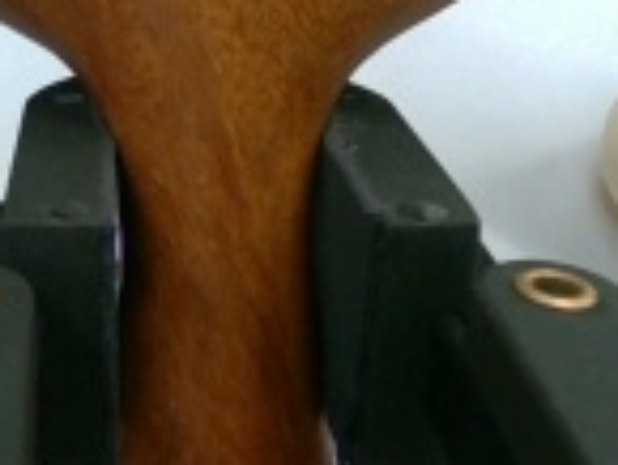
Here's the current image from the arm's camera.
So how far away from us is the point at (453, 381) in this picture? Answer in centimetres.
It's 8.4 centimetres away.
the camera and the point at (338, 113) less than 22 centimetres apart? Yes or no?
Yes.
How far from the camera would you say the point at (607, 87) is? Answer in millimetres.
About 328 millimetres from the camera.
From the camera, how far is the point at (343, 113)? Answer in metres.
Roughly 0.102 metres from the viewpoint.
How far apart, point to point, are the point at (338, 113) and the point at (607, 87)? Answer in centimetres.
That's roughly 24.7 centimetres.
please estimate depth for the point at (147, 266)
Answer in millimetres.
I'd say 94 millimetres.
